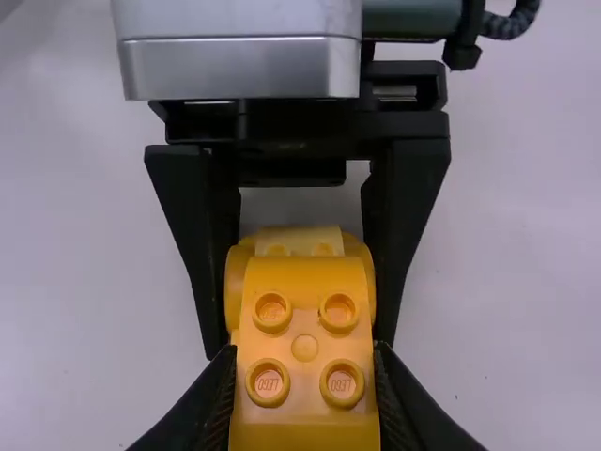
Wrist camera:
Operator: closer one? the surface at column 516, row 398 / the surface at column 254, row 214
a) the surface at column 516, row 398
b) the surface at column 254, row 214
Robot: a
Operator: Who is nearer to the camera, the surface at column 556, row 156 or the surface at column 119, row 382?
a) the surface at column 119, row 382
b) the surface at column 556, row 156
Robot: a
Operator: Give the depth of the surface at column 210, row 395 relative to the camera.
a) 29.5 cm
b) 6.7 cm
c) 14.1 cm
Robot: b
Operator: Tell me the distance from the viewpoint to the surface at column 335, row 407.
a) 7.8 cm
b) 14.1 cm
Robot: a
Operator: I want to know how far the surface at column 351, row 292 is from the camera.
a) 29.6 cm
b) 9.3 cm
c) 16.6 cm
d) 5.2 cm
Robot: b
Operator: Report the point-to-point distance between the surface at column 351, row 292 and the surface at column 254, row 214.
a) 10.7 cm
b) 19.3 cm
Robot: a
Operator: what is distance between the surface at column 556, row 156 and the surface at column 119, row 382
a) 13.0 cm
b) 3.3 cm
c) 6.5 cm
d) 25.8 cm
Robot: d
